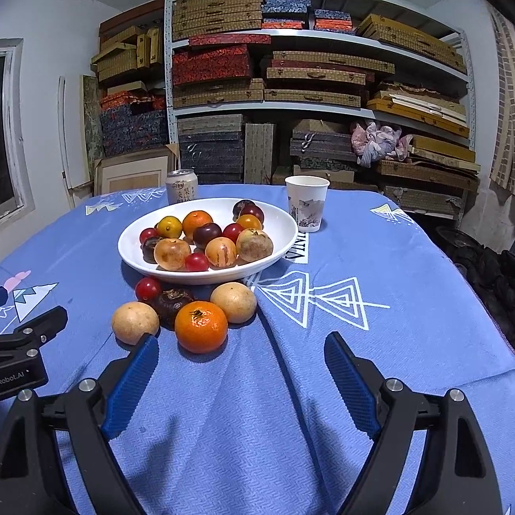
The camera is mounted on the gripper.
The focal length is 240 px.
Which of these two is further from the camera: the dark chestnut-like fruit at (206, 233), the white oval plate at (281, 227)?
the white oval plate
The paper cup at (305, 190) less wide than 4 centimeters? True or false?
false
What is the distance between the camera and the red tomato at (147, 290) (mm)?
I'd estimate 239 millimeters.
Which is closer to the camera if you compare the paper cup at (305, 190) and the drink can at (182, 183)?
Looks like the paper cup.
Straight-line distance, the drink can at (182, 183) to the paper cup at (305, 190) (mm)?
My estimate is 230 millimeters.
